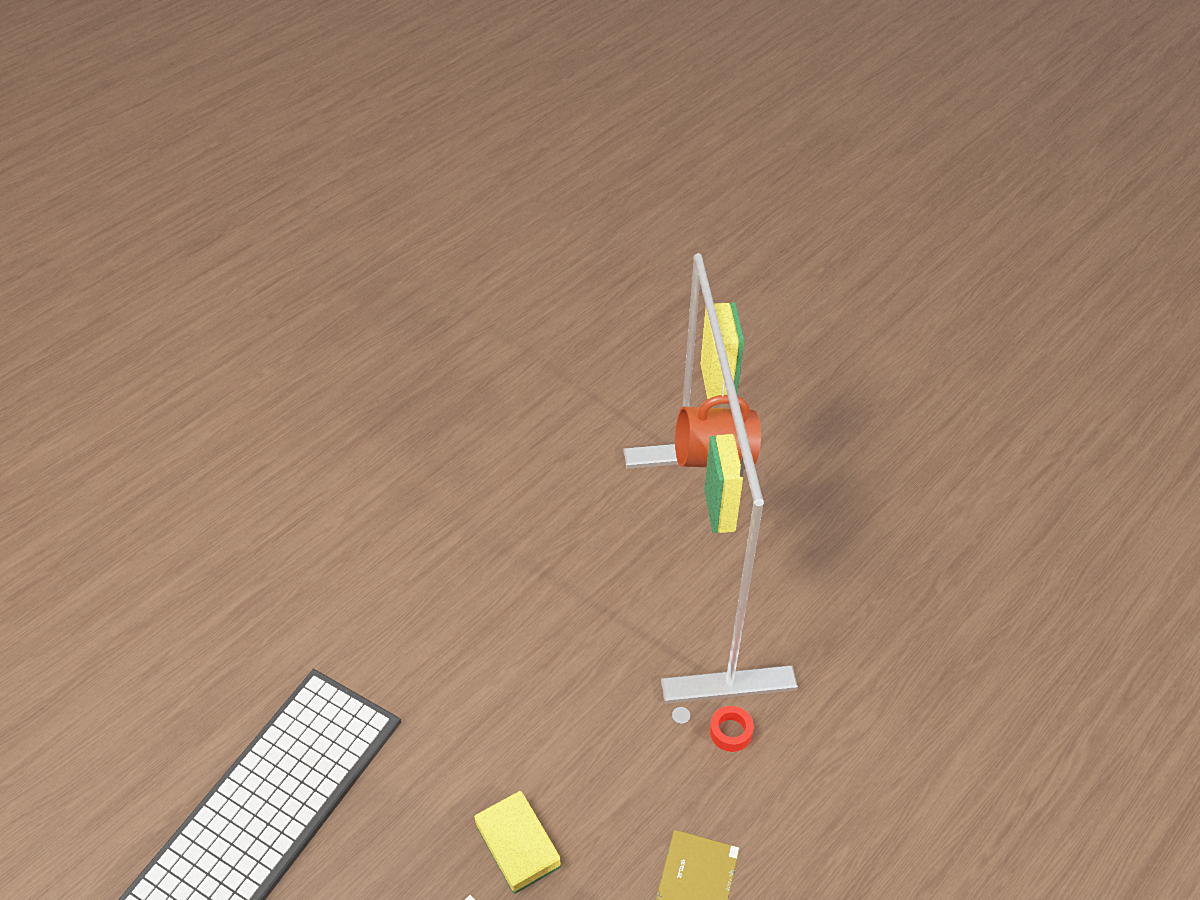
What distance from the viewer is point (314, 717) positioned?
1429 millimetres

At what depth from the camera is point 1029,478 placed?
167.8 centimetres

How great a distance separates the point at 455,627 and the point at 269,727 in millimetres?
250

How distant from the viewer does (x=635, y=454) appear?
5.544 ft

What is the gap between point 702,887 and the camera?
3.354 feet

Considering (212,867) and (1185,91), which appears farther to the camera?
(1185,91)

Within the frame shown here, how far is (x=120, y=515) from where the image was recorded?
64.47 inches

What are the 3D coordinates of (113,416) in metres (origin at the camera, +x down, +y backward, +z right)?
(-0.048, -1.751, -0.696)

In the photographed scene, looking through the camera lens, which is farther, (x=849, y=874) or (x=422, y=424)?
(x=422, y=424)

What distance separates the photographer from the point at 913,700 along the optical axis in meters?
1.460

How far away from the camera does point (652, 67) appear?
2318 millimetres

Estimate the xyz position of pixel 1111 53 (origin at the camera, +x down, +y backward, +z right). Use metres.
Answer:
(-0.760, -2.348, 0.981)

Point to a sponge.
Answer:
(723, 483)

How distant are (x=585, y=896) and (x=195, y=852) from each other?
424 millimetres

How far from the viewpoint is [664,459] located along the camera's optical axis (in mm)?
1684

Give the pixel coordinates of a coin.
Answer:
(681,715)

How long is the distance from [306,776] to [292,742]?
0.150 ft

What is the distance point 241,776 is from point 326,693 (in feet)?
0.434

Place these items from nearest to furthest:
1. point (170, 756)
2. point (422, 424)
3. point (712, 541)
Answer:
point (170, 756) < point (712, 541) < point (422, 424)
